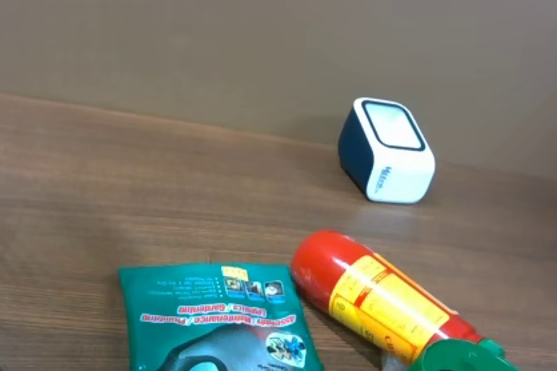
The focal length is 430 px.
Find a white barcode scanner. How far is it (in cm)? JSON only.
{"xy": [385, 152], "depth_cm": 50.6}
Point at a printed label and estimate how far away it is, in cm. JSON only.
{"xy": [379, 306], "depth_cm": 29.7}
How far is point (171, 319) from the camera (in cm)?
29.5
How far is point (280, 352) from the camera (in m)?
0.29
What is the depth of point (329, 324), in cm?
34.7
